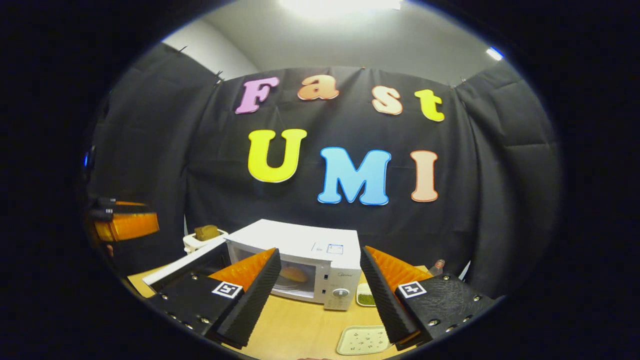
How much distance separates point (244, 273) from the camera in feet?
0.288

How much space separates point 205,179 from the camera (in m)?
0.773

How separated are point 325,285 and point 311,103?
36.53 inches

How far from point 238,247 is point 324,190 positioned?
0.482 metres

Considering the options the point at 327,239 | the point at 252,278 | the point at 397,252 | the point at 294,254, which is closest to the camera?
the point at 252,278

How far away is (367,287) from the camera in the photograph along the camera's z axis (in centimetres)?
47.0

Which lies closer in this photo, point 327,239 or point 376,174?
point 327,239

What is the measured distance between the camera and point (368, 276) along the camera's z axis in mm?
110

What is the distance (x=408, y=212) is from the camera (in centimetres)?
70.6

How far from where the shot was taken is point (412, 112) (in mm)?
727

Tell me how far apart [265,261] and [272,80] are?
1098 mm

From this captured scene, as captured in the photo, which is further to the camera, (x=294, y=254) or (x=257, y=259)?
(x=294, y=254)

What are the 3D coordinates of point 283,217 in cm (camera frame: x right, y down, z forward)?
(-18.8, 19.6, 77.3)

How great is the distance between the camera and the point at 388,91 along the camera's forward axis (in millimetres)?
753

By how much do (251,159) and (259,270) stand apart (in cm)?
78.6

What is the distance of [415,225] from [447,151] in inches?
20.02

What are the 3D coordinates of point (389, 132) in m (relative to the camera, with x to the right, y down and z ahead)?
(0.360, -0.300, 0.739)

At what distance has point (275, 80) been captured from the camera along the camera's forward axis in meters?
0.794

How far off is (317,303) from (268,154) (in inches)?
30.80

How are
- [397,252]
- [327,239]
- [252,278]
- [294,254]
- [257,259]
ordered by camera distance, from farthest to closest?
1. [397,252]
2. [327,239]
3. [294,254]
4. [257,259]
5. [252,278]

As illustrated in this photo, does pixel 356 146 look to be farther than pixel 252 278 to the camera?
Yes

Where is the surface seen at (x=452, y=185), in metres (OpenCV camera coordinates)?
(0.731, 0.017, 0.665)

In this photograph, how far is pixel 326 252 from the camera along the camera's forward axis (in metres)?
0.390
